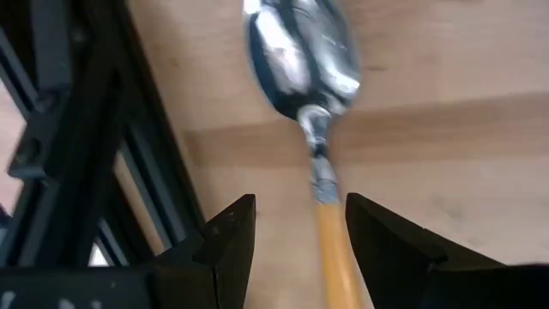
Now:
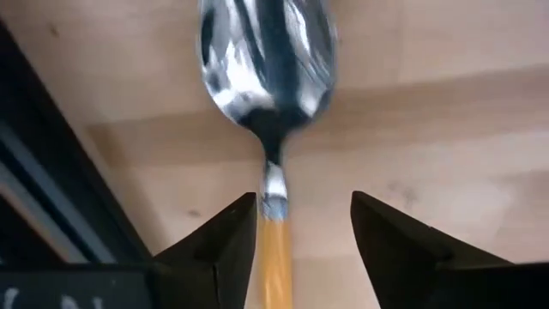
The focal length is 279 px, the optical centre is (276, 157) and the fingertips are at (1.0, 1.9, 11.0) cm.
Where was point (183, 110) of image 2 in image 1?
[254, 121]
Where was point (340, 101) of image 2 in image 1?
[385, 118]
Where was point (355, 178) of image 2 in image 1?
[400, 191]
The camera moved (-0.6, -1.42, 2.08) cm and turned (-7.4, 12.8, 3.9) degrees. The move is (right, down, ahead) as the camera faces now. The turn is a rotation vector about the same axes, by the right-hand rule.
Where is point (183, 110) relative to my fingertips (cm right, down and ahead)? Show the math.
In image 1: (254, 121)
Lens distortion: small
With the camera's turn undone = (254, 121) rotated by (7.4, -12.8, -3.9) degrees = (184, 85)
Shift in y = 85 - 110 = -25 px
Pixels from centre = 85 - 157 = -72 px
Depth = (focal length · move down - pixels from centre · move ahead) / shift = (279 · (-1.42) - (-72) · 2.08) / (-25) = (-396.18 - (-149.76)) / (-25) = -246.42 / (-25) = 9.9 cm
Right of the camera = (x - centre x) · depth / focal length = (183 - 276) · 9.9 / 279 = -3.3 cm
Down from the camera = (y - centre y) · depth / focal length = (110 - 157) · 9.9 / 279 = -1.7 cm
From the fingertips = (right, down, depth) - fingertips = (-3.3, -1.7, 9.9) - (1.0, 1.9, 11.0) = (-4.3, -3.6, -1.1) cm
Between the fingers? no
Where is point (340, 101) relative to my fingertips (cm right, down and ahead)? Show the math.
In image 1: (385, 118)
Lens distortion: small
With the camera's turn undone = (385, 118) rotated by (7.4, -12.8, -3.9) degrees = (316, 79)
Shift in x = 316 - 340 = -24 px
Pixels from centre = 316 - 276 = 40 px
Depth = (focal length · move right - pixels from centre · move ahead) / shift = (279 · (-0.6) - 40 · 2.08) / (-24) = (-167.4 - 83.2) / (-24) = -250.6 / (-24) = 10.4 cm
Right of the camera = (x - centre x) · depth / focal length = (340 - 276) · 10.4 / 279 = 2.4 cm
Down from the camera = (y - centre y) · depth / focal length = (101 - 157) · 10.4 / 279 = -2.1 cm
From the fingertips = (right, down, depth) - fingertips = (2.4, -2.1, 10.4) - (1.0, 1.9, 11.0) = (1.4, -4.0, -0.6) cm
Between the fingers? no
